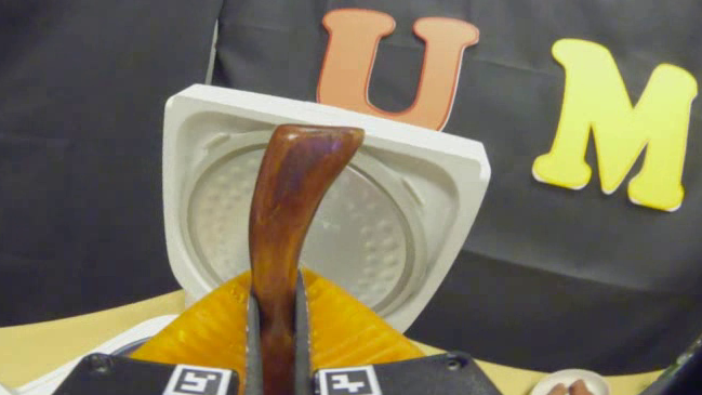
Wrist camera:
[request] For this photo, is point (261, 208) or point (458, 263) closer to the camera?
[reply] point (261, 208)
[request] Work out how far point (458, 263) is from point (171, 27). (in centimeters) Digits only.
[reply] 82.4
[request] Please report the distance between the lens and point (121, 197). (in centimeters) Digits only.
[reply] 69.1
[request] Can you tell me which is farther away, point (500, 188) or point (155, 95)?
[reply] point (155, 95)
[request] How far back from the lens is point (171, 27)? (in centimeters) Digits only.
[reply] 61.8
